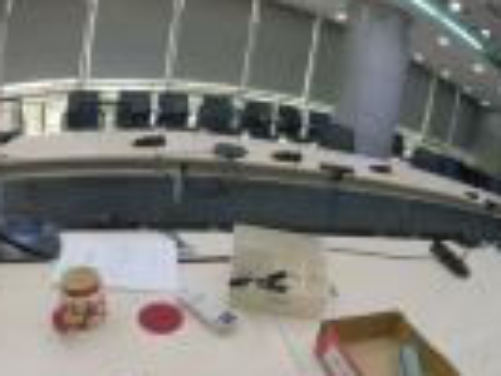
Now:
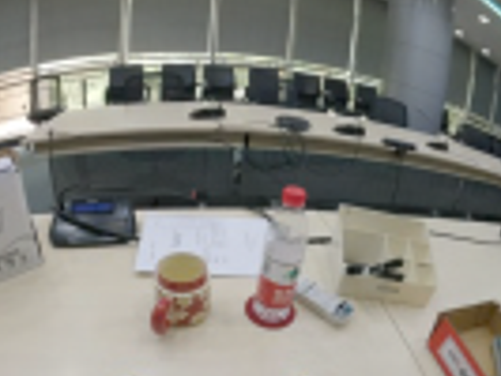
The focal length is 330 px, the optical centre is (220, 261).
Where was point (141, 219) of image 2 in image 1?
[63, 240]
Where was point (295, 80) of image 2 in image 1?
[247, 107]
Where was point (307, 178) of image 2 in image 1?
[242, 203]
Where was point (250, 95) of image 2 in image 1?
[202, 122]
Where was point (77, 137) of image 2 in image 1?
[27, 162]
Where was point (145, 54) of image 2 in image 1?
[104, 80]
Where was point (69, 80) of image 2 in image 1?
[31, 103]
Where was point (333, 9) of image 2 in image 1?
[290, 36]
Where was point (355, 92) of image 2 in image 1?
[308, 118]
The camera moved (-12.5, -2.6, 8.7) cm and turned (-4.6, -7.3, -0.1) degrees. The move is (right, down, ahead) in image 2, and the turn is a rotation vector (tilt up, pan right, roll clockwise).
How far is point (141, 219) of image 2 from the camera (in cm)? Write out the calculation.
Match in image 1: (63, 240)
Lens distortion: too large to triangulate
Depth ≈ 78.0 cm
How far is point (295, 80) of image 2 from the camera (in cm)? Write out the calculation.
Match in image 1: (247, 107)
Lens distortion: too large to triangulate
Depth ≈ 473.4 cm
